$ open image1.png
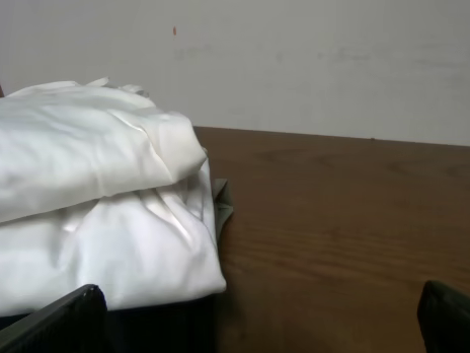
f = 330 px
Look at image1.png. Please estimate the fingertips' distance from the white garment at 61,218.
14.4 centimetres
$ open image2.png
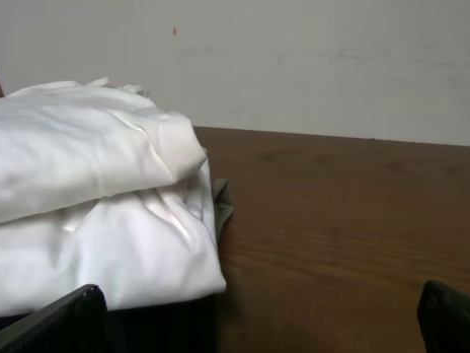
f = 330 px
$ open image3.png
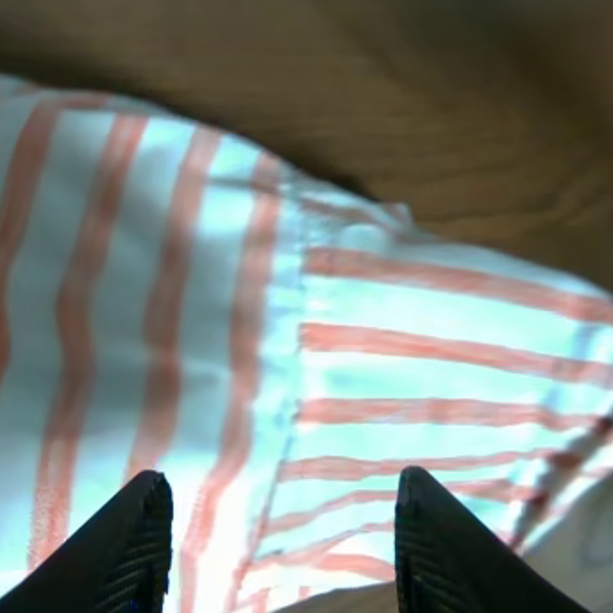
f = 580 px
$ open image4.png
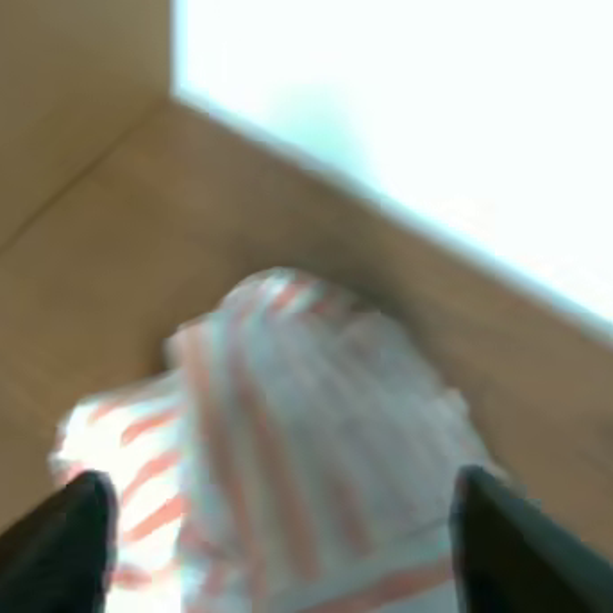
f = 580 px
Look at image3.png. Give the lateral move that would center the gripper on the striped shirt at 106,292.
left by 5.6 centimetres
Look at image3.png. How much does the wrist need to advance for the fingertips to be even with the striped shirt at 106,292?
10.9 centimetres
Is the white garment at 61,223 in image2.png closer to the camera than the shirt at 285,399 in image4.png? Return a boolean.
true
